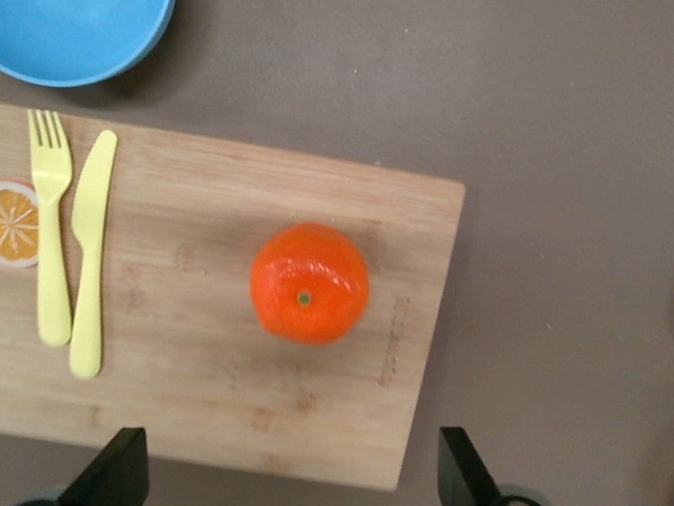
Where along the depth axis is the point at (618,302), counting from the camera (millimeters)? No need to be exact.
Somewhere near 363 mm.

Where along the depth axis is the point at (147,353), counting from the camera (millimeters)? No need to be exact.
Somewhere near 347 mm.

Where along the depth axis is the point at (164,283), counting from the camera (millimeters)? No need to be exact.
Somewhere near 336 mm.

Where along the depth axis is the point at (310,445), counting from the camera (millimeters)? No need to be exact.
Somewhere near 367 mm.

